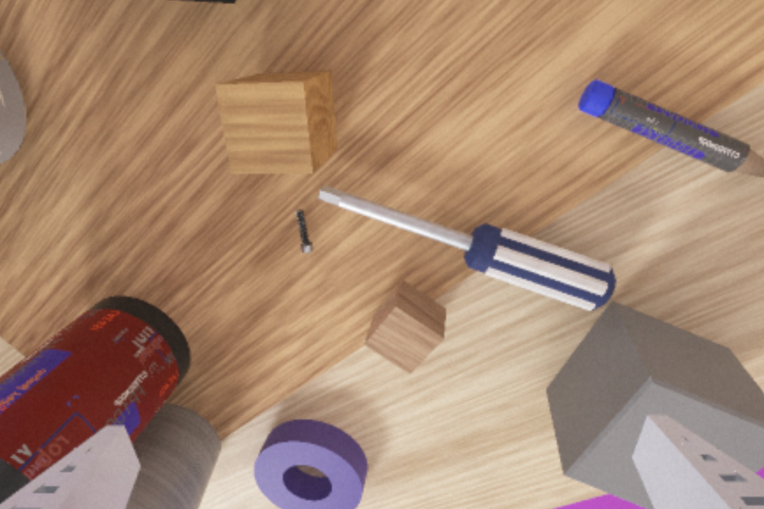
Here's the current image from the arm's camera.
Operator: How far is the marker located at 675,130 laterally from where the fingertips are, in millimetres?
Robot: 111 millimetres right
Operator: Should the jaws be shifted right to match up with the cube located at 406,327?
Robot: yes
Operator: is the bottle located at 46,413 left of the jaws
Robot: yes
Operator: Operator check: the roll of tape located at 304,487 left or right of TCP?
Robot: left
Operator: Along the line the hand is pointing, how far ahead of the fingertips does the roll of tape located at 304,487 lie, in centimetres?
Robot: roughly 13.6 centimetres
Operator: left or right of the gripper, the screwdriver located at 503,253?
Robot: right
